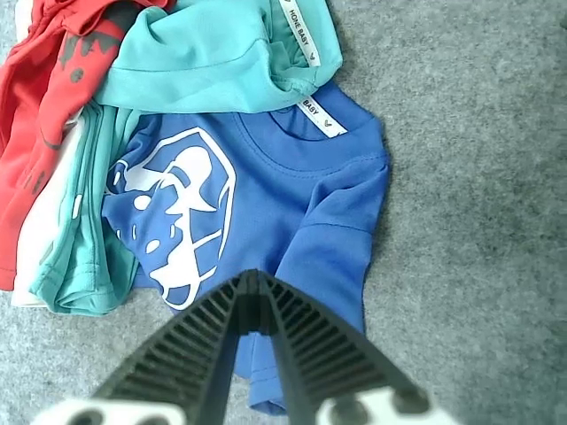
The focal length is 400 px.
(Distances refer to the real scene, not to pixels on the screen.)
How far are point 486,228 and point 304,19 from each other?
0.17m

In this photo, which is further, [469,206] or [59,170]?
[59,170]

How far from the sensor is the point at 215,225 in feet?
0.83

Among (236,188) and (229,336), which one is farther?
(236,188)

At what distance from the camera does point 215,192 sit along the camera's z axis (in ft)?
0.85

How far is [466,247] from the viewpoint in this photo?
0.22 meters

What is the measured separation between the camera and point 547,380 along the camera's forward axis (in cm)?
19.8

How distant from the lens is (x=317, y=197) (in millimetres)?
236

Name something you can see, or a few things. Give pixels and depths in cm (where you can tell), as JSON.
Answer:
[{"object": "blue shirt", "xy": [292, 204], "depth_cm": 24.5}, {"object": "teal shirt", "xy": [195, 53], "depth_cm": 25.7}, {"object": "red shirt", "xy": [45, 81]}]

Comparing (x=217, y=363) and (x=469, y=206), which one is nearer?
(x=217, y=363)

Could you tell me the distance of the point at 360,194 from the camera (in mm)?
229

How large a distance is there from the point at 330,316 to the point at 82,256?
0.21 m

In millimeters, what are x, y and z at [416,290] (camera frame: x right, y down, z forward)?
(76, 44, 225)

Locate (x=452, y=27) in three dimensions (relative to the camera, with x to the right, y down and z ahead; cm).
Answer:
(10.1, -11.0, 23.8)

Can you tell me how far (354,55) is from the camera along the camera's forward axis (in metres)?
0.26

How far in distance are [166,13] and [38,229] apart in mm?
169

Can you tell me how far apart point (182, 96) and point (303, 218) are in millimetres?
121

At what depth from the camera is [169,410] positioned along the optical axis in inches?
2.93
